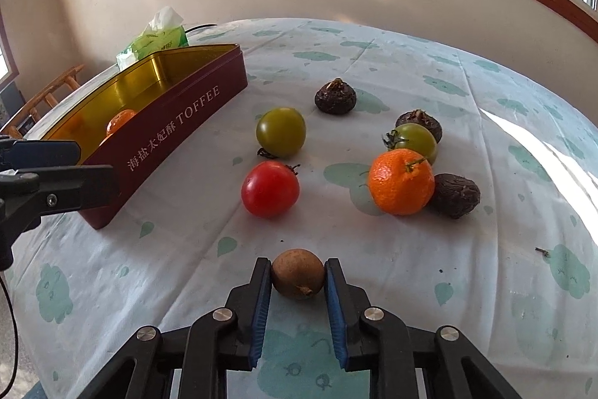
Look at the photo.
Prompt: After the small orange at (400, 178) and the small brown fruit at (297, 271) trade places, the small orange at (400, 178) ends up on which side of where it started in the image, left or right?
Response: left

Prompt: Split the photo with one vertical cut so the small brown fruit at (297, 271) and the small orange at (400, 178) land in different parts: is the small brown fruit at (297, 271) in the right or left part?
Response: left

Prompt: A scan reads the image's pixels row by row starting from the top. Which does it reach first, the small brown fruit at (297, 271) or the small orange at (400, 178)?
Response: the small orange

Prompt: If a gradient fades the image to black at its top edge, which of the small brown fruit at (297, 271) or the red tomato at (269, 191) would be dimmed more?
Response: the red tomato

